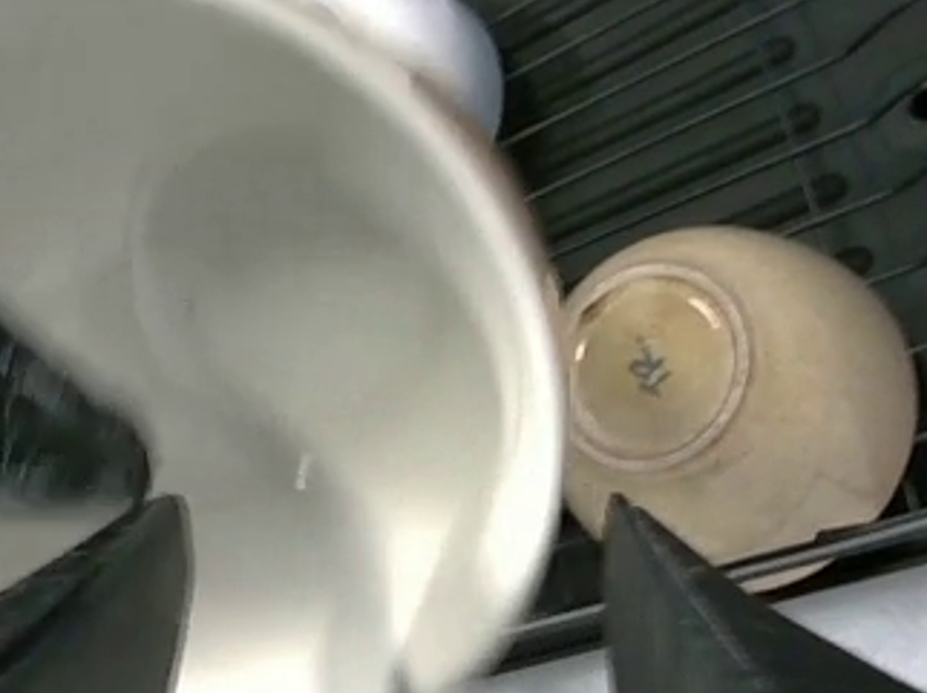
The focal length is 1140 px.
- Compare the cream-beige bowl near (x=744, y=401) and the white bowl near (x=200, y=194): which is nearer the fingertips?
= white bowl
